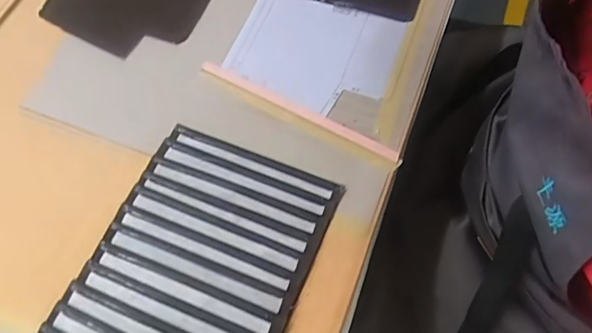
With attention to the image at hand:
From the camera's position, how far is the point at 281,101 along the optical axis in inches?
17.76

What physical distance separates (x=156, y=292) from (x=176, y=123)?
15.8 centimetres

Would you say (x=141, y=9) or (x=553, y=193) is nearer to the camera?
(x=553, y=193)

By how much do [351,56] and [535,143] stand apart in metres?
0.208

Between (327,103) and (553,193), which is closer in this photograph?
(553,193)

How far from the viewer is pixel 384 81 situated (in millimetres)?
449

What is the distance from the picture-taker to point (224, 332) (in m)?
0.360

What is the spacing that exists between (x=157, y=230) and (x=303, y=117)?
16.9 centimetres

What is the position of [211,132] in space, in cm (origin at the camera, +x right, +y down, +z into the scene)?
(-8.0, -3.3, 44.2)

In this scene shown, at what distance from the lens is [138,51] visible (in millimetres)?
472

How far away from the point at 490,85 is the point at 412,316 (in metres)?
0.286

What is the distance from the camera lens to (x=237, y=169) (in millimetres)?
423

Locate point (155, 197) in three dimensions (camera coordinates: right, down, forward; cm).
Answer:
(-12.5, 2.8, 41.2)

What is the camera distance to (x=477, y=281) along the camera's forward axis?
18.46 inches

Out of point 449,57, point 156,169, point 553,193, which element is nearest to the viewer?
point 553,193

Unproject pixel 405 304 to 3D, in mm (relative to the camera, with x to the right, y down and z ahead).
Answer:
(118, 150, 500)

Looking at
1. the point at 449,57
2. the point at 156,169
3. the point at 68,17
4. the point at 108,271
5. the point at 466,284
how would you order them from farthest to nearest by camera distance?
the point at 68,17 → the point at 449,57 → the point at 466,284 → the point at 156,169 → the point at 108,271

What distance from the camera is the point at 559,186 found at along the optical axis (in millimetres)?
291

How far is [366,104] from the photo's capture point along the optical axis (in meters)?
0.444

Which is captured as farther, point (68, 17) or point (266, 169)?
point (68, 17)

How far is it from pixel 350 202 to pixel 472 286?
170 millimetres

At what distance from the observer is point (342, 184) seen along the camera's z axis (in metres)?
0.413

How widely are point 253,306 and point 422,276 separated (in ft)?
0.725
